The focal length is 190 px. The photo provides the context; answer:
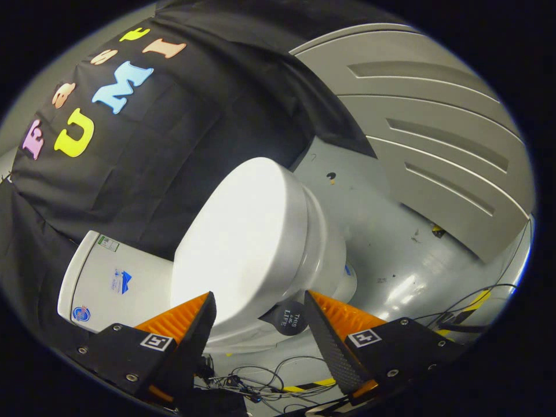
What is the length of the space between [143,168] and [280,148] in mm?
844

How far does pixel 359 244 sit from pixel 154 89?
137.4 cm

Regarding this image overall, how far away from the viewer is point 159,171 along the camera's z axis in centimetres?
90.1

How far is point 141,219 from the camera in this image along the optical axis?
93.7 centimetres

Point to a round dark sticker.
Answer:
[289,317]

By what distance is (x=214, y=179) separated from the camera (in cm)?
105.6

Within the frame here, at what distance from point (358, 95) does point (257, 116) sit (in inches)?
36.31

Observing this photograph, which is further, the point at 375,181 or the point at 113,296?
the point at 375,181

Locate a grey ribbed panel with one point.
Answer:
(435,133)

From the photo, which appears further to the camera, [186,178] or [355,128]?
[186,178]

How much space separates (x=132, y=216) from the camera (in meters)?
0.903

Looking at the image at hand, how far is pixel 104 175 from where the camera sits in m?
0.748

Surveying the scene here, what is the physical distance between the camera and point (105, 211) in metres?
0.796

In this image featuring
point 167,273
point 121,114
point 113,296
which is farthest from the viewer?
point 121,114

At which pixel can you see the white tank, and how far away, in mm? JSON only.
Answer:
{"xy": [117, 284], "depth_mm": 304}

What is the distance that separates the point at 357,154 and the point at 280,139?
50.4cm

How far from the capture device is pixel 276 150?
1.162 metres

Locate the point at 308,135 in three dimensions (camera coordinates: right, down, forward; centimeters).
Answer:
(22.4, -58.7, 123.0)

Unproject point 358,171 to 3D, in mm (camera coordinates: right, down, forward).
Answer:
(384, -205, 837)

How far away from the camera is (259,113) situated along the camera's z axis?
102.9cm

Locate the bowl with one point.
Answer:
[328, 249]
